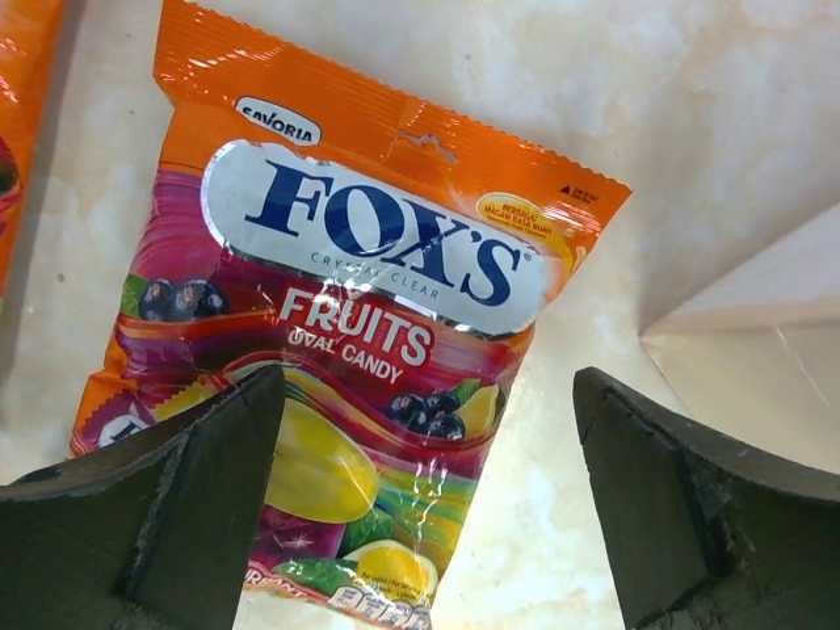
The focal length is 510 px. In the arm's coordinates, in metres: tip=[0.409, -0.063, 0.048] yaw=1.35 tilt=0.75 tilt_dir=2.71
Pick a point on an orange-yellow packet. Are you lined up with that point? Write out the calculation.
Orange-yellow packet: at (348, 328)
Spot straight below the gripper: (429, 381)
Offset right in the image ≈ -0.022 m
Offset up in the image ≈ 0.017 m
Image right, in the arm's axes = (cos(yaw), sin(yaw)) = (cos(1.35), sin(1.35)) = (0.219, 0.976)
Image up, in the arm's axes = (-sin(yaw), cos(yaw)) = (-0.976, 0.219)
Move = offset right × image right + offset up × image up = -0.022 × (0.219, 0.976) + 0.017 × (-0.976, 0.219) = (-0.021, -0.018) m
Goal = tip + move = (0.409, -0.063) + (-0.021, -0.018) = (0.388, -0.081) m
Distance to move = √((-0.021)² + (-0.018)²) = 0.028 m
Lined up (within 0.02 m)? 0.028 ≥ 0.02, so no
